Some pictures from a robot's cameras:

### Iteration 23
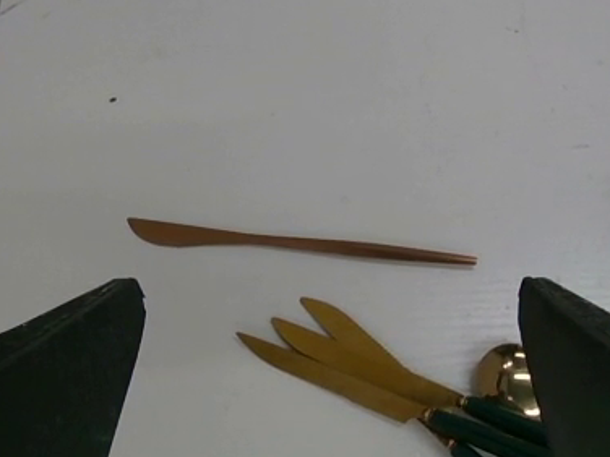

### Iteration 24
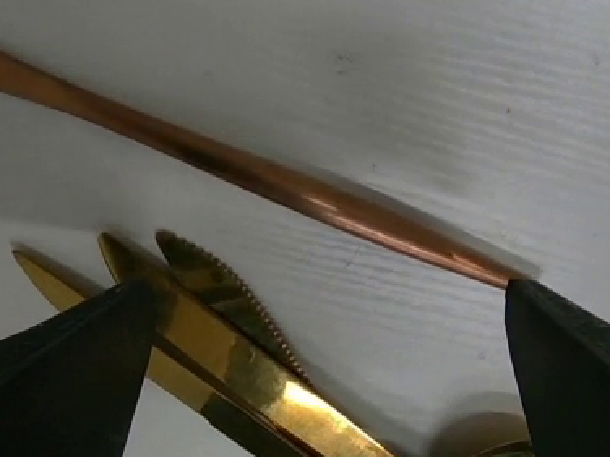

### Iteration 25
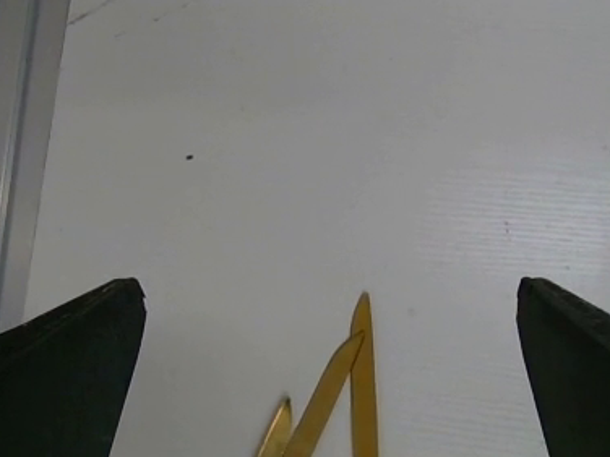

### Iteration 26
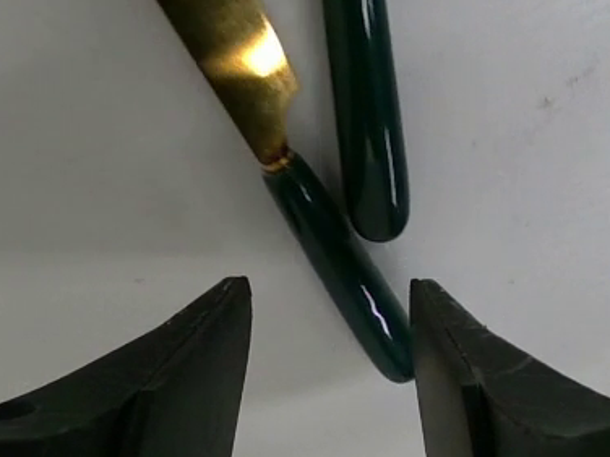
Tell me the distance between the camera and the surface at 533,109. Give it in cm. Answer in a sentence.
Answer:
Looking through the camera, the surface at 533,109 is about 13.3 centimetres away.
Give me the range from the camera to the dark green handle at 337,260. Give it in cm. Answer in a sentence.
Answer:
Seen from the camera, the dark green handle at 337,260 lies at a depth of 15.3 centimetres.
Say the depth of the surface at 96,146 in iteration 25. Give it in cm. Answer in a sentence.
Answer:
The distance from the camera to the surface at 96,146 in iteration 25 is 42.8 centimetres.
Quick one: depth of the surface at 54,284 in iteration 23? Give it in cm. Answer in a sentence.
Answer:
The surface at 54,284 in iteration 23 has a depth from the camera of 39.1 centimetres.
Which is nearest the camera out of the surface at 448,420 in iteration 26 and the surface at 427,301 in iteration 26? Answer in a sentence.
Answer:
Of the two, the surface at 448,420 in iteration 26 and the surface at 427,301 in iteration 26, the one nearest the camera is the surface at 448,420 in iteration 26.
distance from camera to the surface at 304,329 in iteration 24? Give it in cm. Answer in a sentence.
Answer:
The picture puts the surface at 304,329 in iteration 24 at a depth of 18.2 centimetres.
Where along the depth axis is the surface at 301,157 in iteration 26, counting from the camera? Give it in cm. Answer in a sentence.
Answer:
In camera coordinates, the surface at 301,157 in iteration 26 has a depth of 14.1 centimetres.
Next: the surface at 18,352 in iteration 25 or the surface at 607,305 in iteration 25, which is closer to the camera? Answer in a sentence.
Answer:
Of the surface at 607,305 in iteration 25 and the surface at 18,352 in iteration 25, the one nearer the lens is the surface at 18,352 in iteration 25.
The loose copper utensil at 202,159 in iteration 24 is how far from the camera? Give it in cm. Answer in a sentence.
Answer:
Looking through the camera, the loose copper utensil at 202,159 in iteration 24 is about 15.3 centimetres away.
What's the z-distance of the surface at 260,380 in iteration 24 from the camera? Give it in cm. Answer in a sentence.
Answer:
Relative to the camera, the surface at 260,380 in iteration 24 sits at a depth of 18.5 centimetres.
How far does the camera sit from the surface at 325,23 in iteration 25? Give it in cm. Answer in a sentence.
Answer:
From the lens, the surface at 325,23 in iteration 25 is about 42.4 centimetres away.
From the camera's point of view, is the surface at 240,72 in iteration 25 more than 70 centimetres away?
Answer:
No
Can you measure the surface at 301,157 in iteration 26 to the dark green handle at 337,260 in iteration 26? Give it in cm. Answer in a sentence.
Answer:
A string stretched from the surface at 301,157 in iteration 26 to the dark green handle at 337,260 in iteration 26 would measure 2.7 centimetres.
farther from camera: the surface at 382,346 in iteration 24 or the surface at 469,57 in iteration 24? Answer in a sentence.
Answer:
As for the surface at 382,346 in iteration 24 and the surface at 469,57 in iteration 24, the farther away is the surface at 382,346 in iteration 24.
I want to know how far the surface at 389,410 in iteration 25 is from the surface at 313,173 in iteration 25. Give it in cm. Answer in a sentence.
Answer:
Taking depth into account, the surface at 389,410 in iteration 25 and the surface at 313,173 in iteration 25 are 15.8 centimetres apart.
